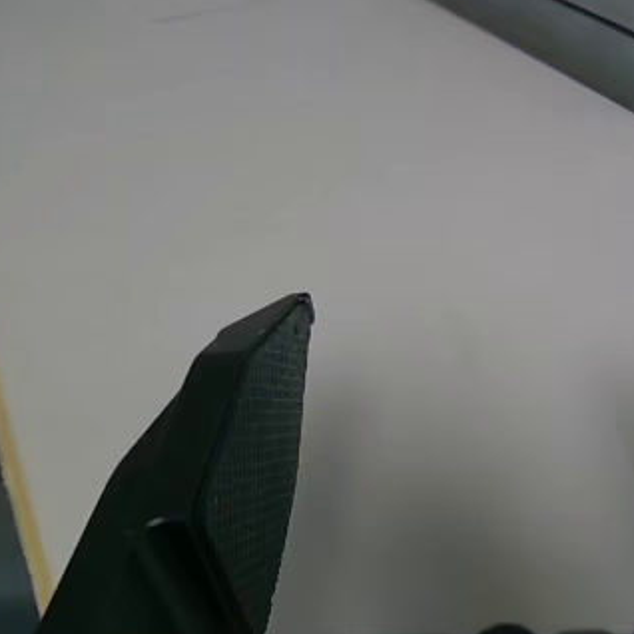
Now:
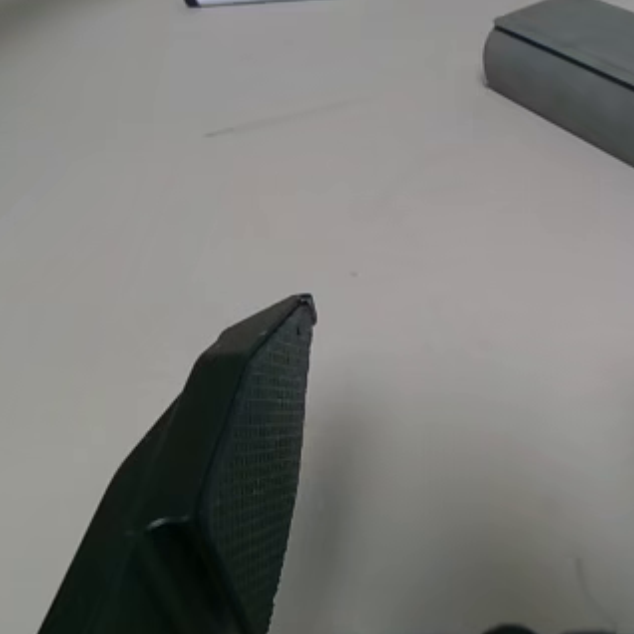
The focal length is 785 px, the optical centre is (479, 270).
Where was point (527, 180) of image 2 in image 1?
[432, 59]
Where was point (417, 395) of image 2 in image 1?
[337, 211]
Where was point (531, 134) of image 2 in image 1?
[438, 24]
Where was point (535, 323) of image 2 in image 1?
[431, 162]
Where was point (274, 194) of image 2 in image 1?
[218, 70]
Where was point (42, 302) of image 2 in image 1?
[26, 151]
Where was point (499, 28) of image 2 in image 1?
out of view
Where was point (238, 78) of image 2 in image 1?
out of view
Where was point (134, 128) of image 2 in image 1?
[90, 17]
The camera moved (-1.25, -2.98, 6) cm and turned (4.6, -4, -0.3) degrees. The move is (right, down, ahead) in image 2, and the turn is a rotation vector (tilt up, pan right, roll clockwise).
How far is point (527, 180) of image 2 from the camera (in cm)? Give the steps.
In image 1: (432, 59)
Lens distortion: small
Without the rotation = (432, 59) rotated by (-4.6, 4, 0.3) degrees = (488, 126)
Shift in y = 126 - 180 = -54 px
Pixels from centre = 126 - 270 = -144 px
Depth = (focal length × move down - pixels from centre × move ahead) / shift = (785 × (-2.98) - (-144) × 6) / (-54) = (-2339.3 - (-864)) / (-54) = -1475.3 / (-54) = 27.3 cm
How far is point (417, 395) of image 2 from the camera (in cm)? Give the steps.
In image 1: (337, 211)
Lens distortion: small
Without the rotation = (337, 211) rotated by (-4.6, 4, 0.3) degrees = (393, 274)
Shift in y = 274 - 395 = -121 px
Pixels from centre = 274 - 270 = 4 px
Depth = (focal length × move down - pixels from centre × move ahead) / shift = (785 × (-2.98) - 4 × 6) / (-121) = (-2339.3 - 24) / (-121) = -2363.3 / (-121) = 19.5 cm
